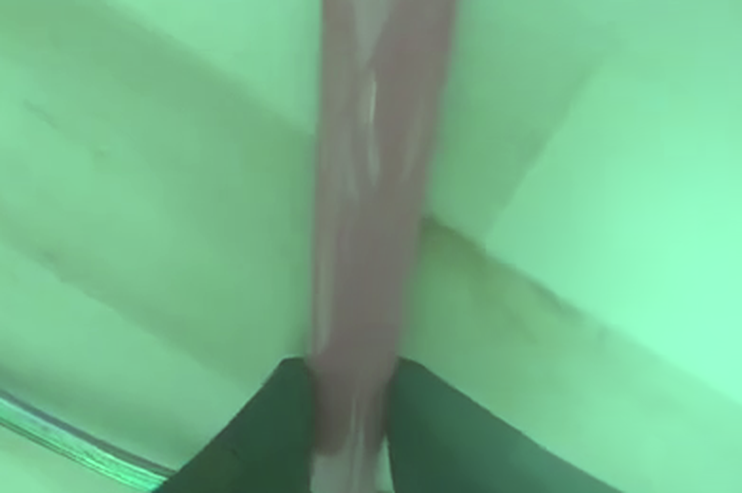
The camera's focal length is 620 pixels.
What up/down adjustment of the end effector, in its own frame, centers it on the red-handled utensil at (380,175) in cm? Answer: up 4.0 centimeters
